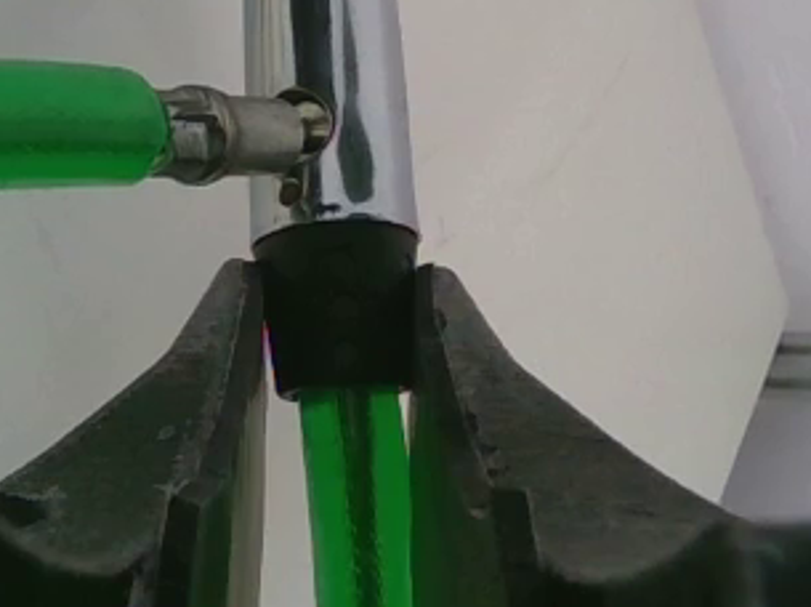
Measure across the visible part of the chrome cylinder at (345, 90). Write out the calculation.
Real size ≈ 1.8 cm
Endpoints: (275, 95), (405, 86)
Apparent size = √((405 − 275)² + (95 − 86)²) = 130 px
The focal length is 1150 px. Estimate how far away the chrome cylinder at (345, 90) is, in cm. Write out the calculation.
Depth = focal length × real size ÷ apparent size = 1150 × 1.8 ÷ 130 = 15.9 cm
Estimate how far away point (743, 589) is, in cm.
3.3
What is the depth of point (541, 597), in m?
0.05
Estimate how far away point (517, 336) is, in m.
0.43
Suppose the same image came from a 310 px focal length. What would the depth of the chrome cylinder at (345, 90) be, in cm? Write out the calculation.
Depth = focal length × real size ÷ apparent size = 310 × 1.8 ÷ 130 = 4.3 cm
